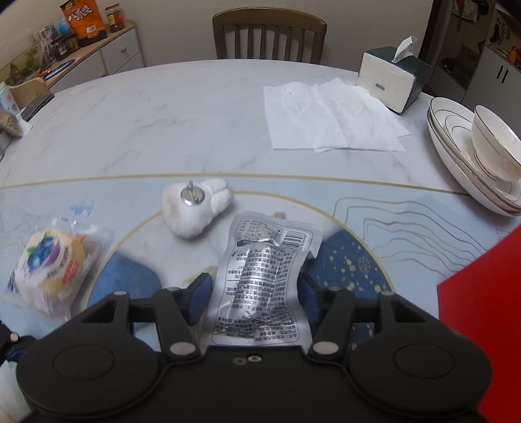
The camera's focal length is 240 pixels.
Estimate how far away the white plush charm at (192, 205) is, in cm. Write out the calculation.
True size ≈ 5.5 cm
Opposite edges: (165, 219), (228, 188)
Size in the image = √((228 - 165)² + (219 - 188)²) = 70 px
Distance = focal length × true size / size in the image = 240 × 5.5 / 70 = 18.9 cm
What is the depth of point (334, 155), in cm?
24.0
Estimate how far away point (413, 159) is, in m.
0.243
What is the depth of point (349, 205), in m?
0.206
